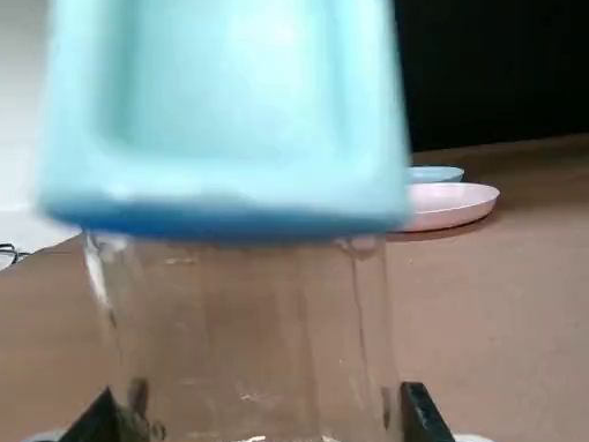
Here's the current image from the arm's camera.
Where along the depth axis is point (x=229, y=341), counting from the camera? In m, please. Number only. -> 0.121
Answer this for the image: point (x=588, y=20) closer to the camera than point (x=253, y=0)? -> No
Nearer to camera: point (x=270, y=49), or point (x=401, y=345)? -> point (x=270, y=49)
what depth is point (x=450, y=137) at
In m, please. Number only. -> 1.199
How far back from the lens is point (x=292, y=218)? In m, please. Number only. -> 0.082
